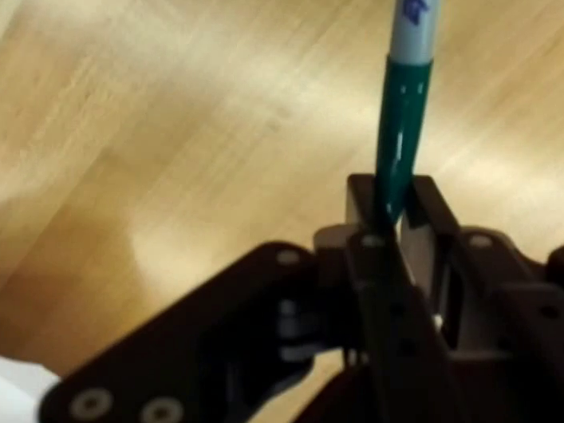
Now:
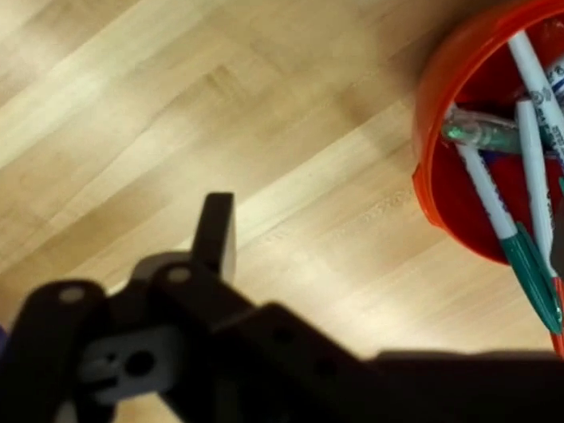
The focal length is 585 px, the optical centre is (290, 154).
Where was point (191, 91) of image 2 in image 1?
out of view
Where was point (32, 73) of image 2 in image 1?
out of view
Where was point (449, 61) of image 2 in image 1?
out of view
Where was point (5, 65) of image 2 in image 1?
out of view
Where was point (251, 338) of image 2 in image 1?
on the gripper
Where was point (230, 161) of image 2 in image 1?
out of view
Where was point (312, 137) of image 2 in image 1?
out of view
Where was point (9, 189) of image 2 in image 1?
out of view
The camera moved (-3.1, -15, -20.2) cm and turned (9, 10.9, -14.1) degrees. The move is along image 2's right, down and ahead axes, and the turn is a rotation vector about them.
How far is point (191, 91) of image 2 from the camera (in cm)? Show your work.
In image 1: out of view, so can't triangulate
Estimated depth ≈ 32.9 cm
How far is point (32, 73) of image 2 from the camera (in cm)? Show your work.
In image 1: out of view, so can't triangulate
Estimated depth ≈ 31.7 cm
